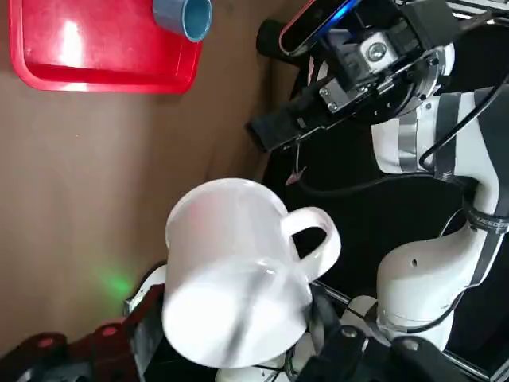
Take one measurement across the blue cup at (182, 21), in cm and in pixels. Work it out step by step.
Actual size: about 9.1 cm
Edges: (156, 21), (211, 21)
Apparent size = 211 - 156 = 55 px
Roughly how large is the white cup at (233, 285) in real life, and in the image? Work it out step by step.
Actual size: about 8.9 cm
Edges: (201, 364), (272, 192)
Apparent size = sqrt((272 - 201)^2 + (364 - 192)^2) = 186 px
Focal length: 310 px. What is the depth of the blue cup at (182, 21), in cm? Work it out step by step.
Distance = focal length * actual size / apparent size = 310 * 9.1 / 55 = 51.3 cm
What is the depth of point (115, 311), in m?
0.773
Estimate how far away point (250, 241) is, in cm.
12.9
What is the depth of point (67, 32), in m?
0.393
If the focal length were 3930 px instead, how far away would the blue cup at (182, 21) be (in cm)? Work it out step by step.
Distance = focal length * actual size / apparent size = 3930 * 9.1 / 55 = 650.2 cm
